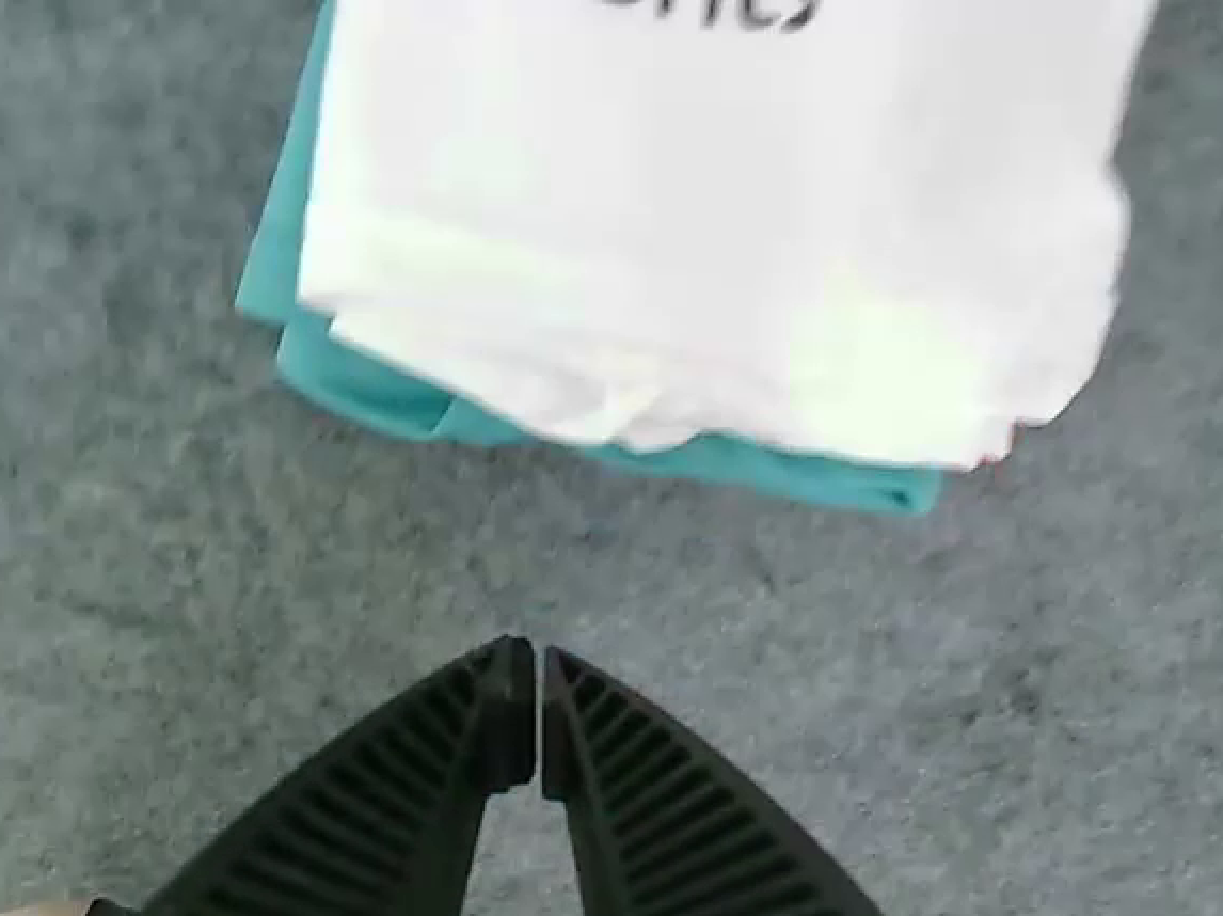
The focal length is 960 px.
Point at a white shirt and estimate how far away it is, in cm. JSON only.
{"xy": [735, 214], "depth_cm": 16.9}
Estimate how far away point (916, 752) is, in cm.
27.9
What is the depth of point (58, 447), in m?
0.227
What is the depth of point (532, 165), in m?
0.166
